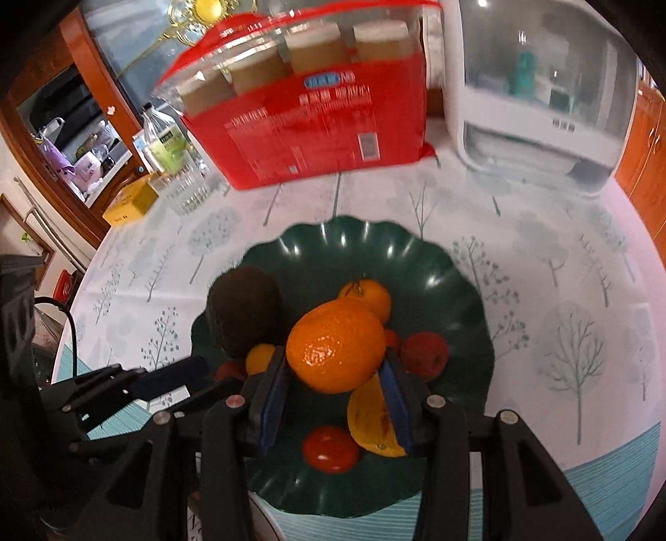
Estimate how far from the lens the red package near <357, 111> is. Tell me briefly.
Its depth is about 9 inches.
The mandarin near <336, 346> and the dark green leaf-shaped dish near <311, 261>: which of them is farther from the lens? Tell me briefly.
It's the dark green leaf-shaped dish.
